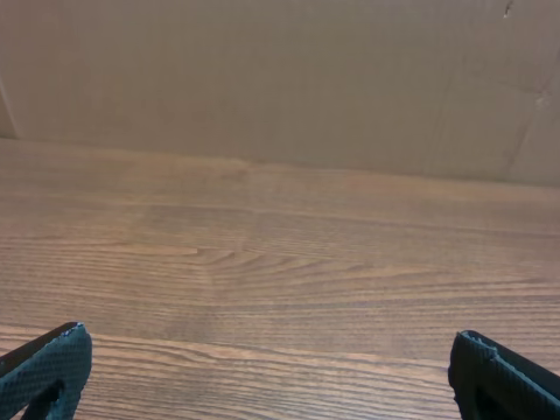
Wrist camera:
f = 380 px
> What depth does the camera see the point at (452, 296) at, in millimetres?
approx. 374 millimetres
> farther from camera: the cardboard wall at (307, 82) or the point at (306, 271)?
the cardboard wall at (307, 82)
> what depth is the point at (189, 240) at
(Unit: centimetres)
approx. 41.5 centimetres
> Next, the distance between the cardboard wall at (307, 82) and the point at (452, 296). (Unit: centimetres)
approx. 35.1 centimetres
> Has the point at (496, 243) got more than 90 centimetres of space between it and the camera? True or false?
false
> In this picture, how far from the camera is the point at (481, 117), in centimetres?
approx. 58.0 centimetres
